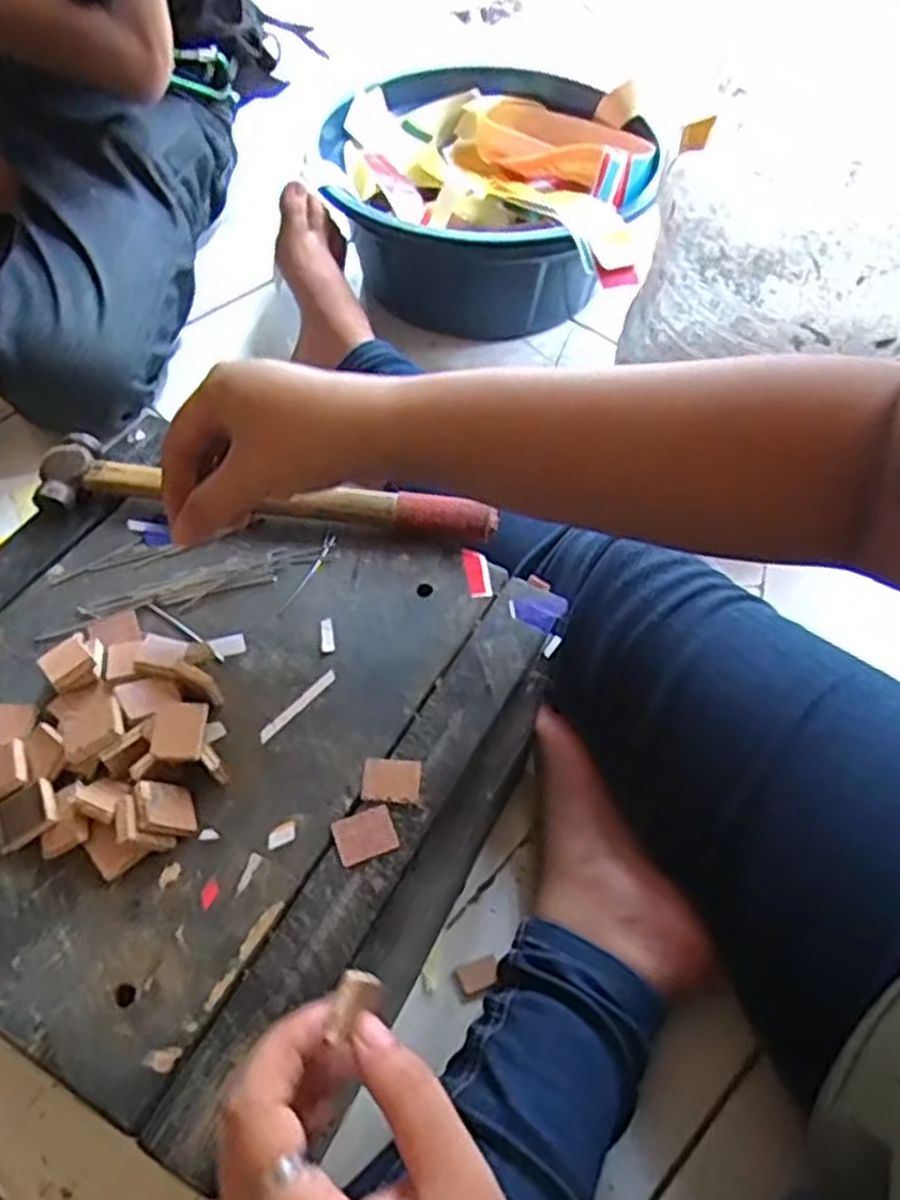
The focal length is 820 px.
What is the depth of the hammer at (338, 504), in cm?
42.9
